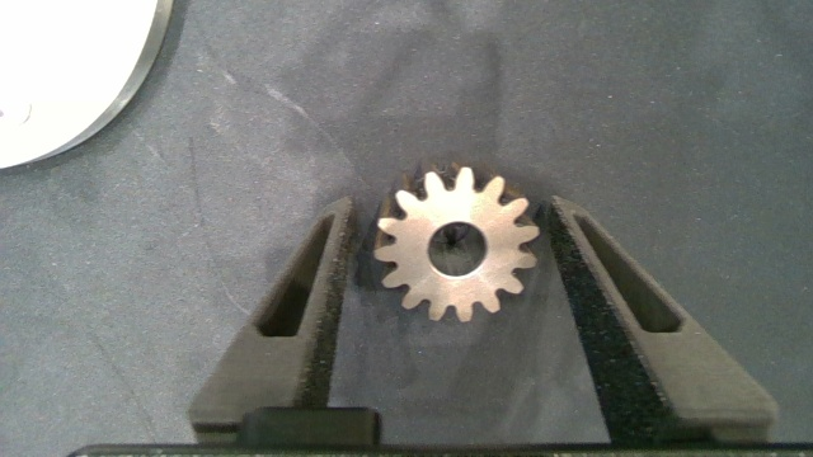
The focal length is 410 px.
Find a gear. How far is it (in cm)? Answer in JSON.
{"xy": [461, 205], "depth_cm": 9.7}
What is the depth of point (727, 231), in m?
0.13
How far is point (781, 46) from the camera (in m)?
0.11
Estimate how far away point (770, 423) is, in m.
0.06
